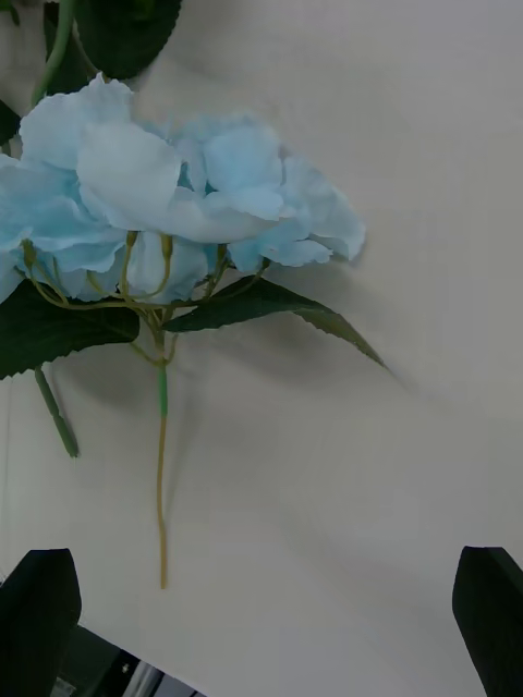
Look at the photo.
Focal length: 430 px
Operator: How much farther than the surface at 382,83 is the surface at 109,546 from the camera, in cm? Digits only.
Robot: 12.6
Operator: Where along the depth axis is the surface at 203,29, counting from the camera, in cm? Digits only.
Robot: 18.6
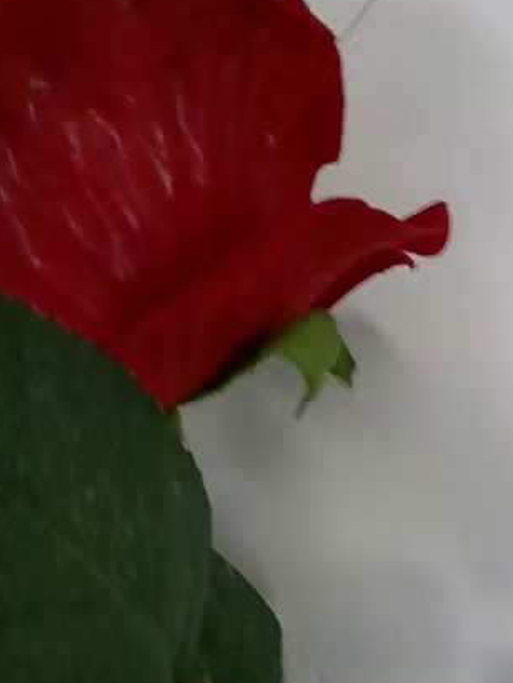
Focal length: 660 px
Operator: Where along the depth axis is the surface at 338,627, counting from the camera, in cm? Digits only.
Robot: 11.7
